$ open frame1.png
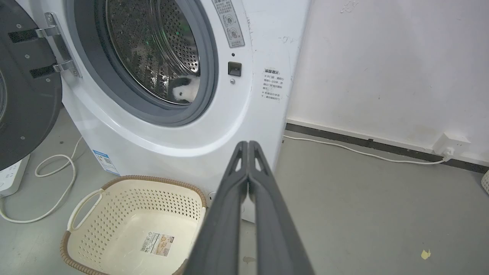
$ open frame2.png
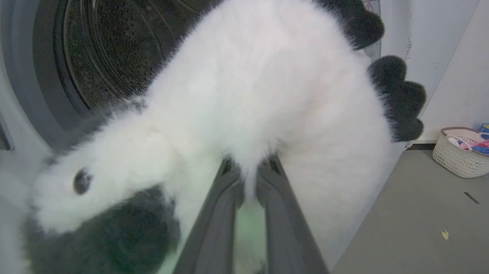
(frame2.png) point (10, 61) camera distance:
0.195 m
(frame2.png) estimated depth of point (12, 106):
0.219 m
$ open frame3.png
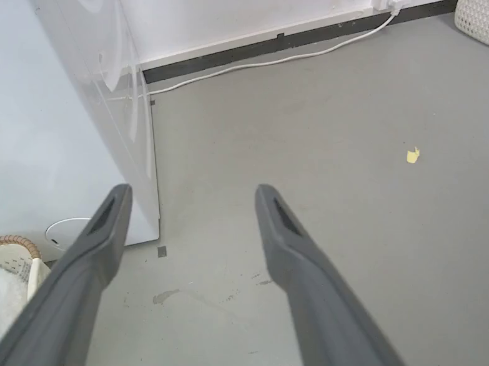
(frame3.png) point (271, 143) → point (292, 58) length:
0.321 m
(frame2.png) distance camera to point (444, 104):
0.983 m
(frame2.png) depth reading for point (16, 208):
0.263 m
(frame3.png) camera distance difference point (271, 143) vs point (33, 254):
0.324 m
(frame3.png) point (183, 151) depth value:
0.685 m
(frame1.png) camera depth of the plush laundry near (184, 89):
0.561 m
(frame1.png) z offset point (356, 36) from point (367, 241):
0.088 m
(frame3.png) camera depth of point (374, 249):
0.534 m
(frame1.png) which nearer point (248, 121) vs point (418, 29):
Point (248, 121)
